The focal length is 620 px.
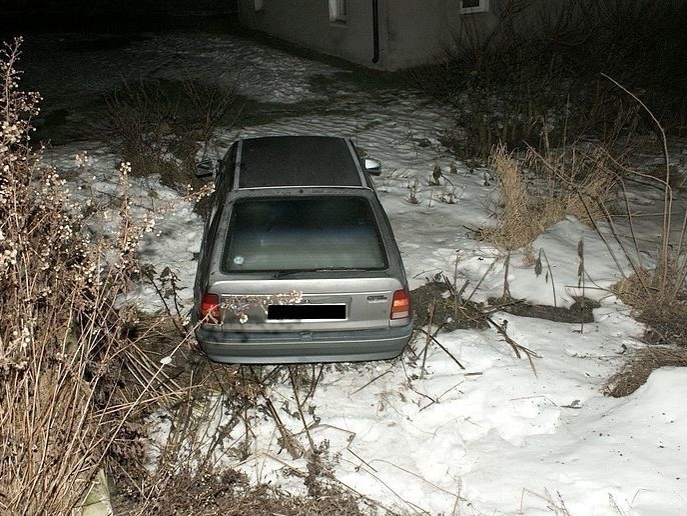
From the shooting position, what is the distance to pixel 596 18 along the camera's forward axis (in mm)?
13481

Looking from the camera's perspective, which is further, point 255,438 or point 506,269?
point 506,269

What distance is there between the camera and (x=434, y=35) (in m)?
13.5

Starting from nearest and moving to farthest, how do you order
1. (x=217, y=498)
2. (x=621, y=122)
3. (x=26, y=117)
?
1. (x=217, y=498)
2. (x=621, y=122)
3. (x=26, y=117)

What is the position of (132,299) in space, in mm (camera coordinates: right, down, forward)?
(-1797, 353, 5296)

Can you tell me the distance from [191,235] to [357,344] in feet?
10.8

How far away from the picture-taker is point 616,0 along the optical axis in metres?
13.2

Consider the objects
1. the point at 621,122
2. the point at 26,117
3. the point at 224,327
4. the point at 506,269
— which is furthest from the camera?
the point at 26,117

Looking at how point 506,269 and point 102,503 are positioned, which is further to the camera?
point 506,269

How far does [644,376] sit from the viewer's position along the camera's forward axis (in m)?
4.56

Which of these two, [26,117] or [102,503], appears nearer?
[102,503]

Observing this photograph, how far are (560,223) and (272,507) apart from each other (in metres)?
5.03

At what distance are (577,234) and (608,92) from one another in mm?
5353

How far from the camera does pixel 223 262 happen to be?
4.08 m

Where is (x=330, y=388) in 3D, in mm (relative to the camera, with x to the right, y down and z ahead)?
(-99, 955, 4562)

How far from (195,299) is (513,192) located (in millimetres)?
3917

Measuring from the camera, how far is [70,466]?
288 centimetres

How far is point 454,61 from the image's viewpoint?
1245 cm

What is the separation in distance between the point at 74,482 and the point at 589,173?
6245mm

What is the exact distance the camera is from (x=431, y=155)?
31.3 ft

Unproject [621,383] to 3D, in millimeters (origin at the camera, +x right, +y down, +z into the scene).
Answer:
(2019, 910, 4521)

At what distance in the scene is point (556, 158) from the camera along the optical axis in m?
7.87

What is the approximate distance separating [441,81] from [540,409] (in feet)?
29.5
